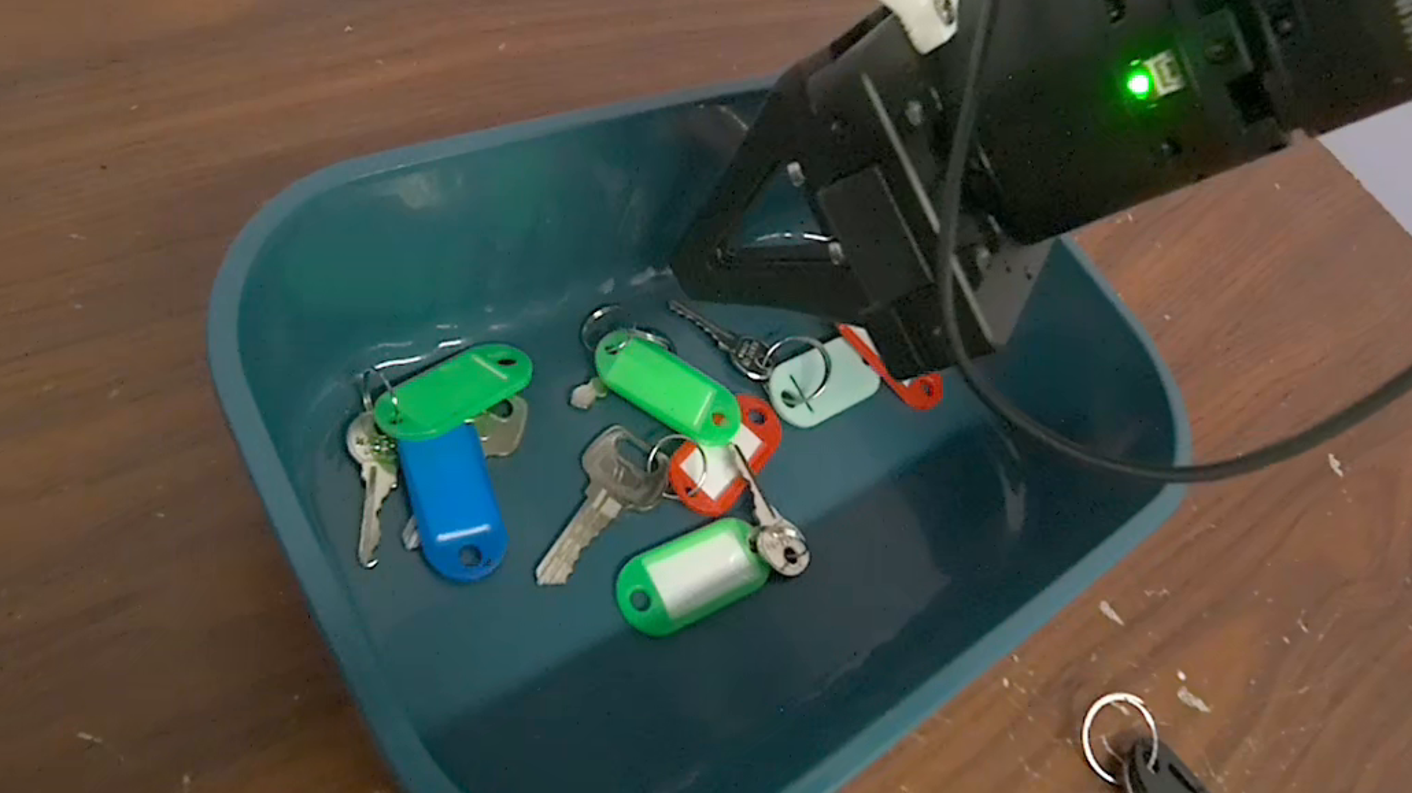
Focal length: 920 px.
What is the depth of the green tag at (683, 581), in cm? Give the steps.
Actual size ≈ 4.2 cm
Endpoints: (620, 609), (754, 551)
Size in the image = √((754 − 620)² + (609 − 551)²) = 146 px
Depth = focal length × actual size / size in the image = 920 × 4.2 / 146 = 26.5 cm
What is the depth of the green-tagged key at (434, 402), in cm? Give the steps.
Actual size ≈ 4.7 cm
Endpoints: (381, 431), (524, 354)
Size in the image = √((524 − 381)² + (431 − 354)²) = 162 px
Depth = focal length × actual size / size in the image = 920 × 4.7 / 162 = 26.7 cm
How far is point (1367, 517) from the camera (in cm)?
39.9
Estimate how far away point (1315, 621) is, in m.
0.35
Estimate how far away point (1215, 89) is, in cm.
16.6
